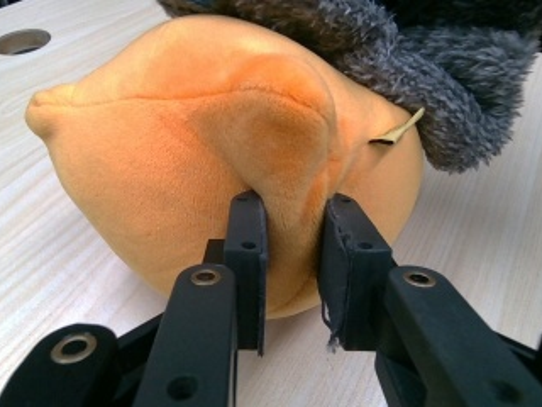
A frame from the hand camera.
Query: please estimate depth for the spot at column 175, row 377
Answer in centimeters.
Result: ~4.7 cm
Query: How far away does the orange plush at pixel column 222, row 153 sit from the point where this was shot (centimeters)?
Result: ~9.6 cm
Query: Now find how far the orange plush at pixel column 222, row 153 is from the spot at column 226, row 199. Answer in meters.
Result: ~0.013 m
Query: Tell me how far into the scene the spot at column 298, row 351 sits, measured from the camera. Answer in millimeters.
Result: ~153 mm
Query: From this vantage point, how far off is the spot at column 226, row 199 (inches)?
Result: ~4.0 in
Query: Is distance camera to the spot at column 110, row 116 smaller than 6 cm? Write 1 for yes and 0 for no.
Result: 0
